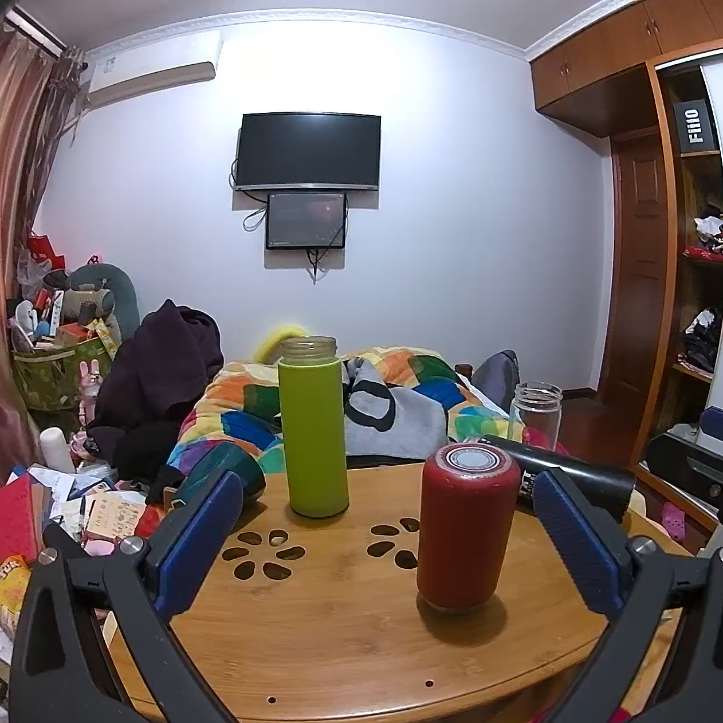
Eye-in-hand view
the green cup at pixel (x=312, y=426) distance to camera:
12.7 in
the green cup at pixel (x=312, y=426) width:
2.4 in
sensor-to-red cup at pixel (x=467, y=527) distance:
7.3 in
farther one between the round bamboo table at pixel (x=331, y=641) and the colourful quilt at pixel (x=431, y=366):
the colourful quilt
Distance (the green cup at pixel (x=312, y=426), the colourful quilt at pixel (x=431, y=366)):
31.1 in
